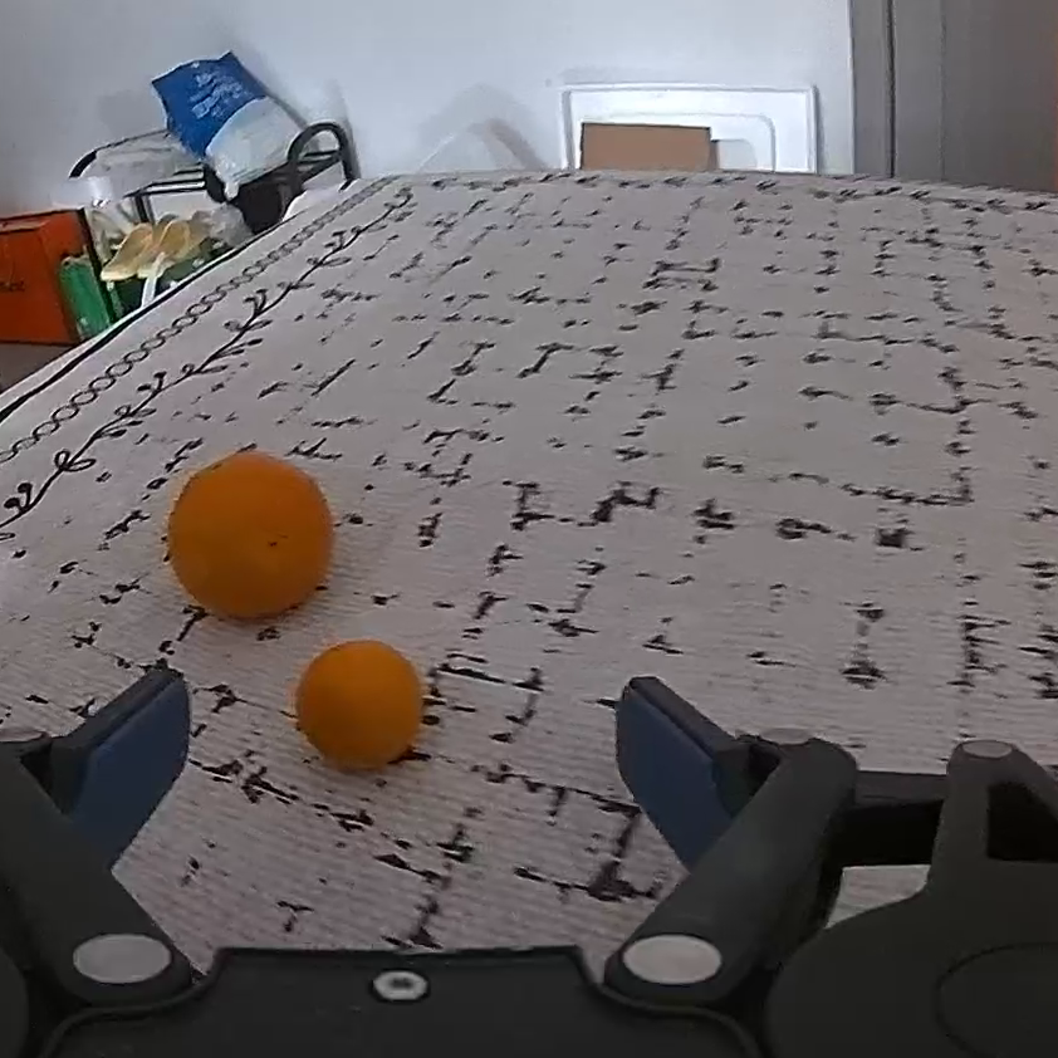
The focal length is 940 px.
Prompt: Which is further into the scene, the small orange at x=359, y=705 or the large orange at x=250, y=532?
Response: The large orange.

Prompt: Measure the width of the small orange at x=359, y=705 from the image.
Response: 2.5cm.

